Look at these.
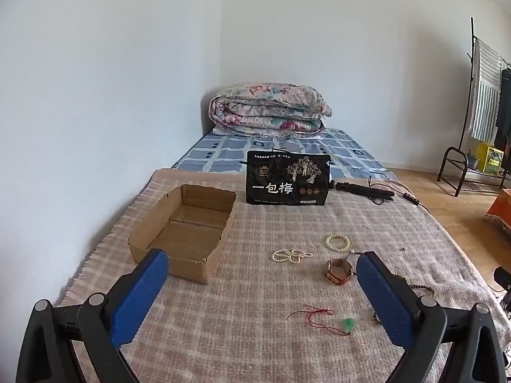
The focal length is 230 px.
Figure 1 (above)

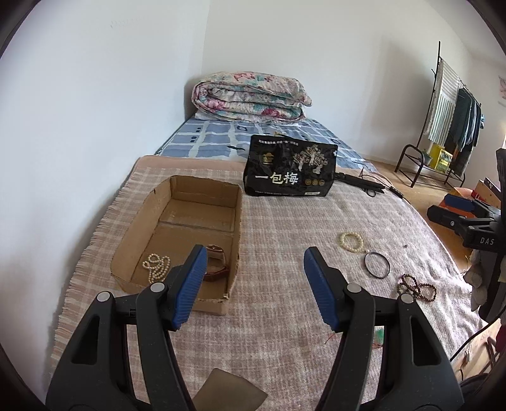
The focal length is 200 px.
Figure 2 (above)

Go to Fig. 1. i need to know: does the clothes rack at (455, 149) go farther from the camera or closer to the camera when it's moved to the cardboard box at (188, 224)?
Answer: Closer
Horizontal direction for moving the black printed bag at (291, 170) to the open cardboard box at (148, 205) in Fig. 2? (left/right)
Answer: Left
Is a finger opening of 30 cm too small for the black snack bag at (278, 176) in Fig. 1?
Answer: No
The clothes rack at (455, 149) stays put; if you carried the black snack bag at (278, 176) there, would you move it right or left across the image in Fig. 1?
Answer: Right
